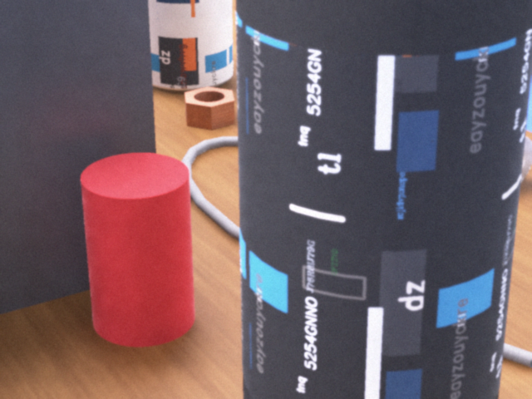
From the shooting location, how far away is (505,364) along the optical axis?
411 millimetres

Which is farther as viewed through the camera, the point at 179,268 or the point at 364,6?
the point at 179,268

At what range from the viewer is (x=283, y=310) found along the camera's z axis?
0.984 feet

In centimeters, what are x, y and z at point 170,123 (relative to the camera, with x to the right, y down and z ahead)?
(-5.1, -4.1, 61.5)

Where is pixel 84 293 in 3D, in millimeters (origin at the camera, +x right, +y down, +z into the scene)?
(-72, 38, 457)

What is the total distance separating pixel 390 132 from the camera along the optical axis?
0.266 metres

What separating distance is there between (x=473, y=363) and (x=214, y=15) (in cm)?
37.1

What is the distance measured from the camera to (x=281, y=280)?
0.296m

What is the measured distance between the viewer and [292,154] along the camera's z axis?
0.278 meters

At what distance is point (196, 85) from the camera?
2.126 feet

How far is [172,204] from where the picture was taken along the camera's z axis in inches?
15.87

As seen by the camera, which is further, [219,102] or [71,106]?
[219,102]

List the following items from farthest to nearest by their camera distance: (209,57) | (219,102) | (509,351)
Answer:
(209,57), (219,102), (509,351)

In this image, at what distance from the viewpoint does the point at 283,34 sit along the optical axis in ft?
0.875

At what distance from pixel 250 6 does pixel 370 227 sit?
60mm

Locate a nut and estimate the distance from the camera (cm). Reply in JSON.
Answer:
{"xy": [209, 108], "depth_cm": 60.1}

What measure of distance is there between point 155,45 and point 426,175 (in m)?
0.392

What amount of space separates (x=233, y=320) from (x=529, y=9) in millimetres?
205
